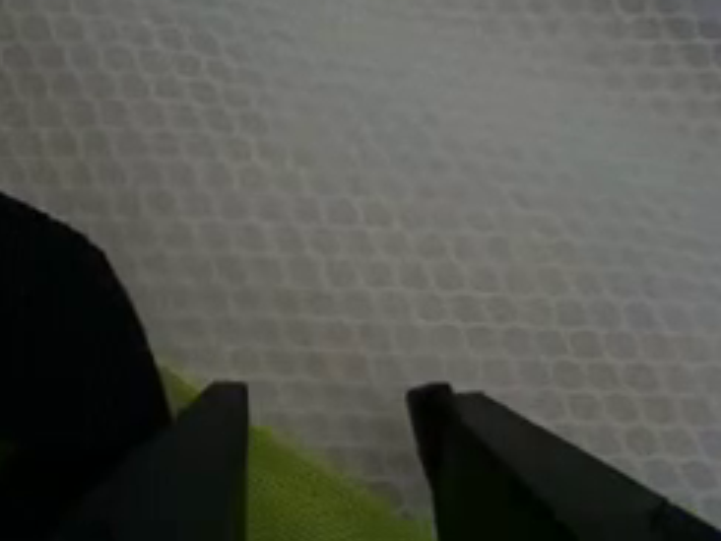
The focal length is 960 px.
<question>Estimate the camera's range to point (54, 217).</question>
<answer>Depth: 0.118 m.</answer>
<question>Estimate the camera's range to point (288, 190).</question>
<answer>Depth: 0.127 m.</answer>
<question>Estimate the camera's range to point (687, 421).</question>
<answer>Depth: 0.131 m.</answer>
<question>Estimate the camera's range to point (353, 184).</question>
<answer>Depth: 0.129 m.</answer>
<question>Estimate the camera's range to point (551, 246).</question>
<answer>Depth: 0.133 m.</answer>
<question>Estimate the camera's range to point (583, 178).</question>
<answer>Depth: 0.139 m.</answer>
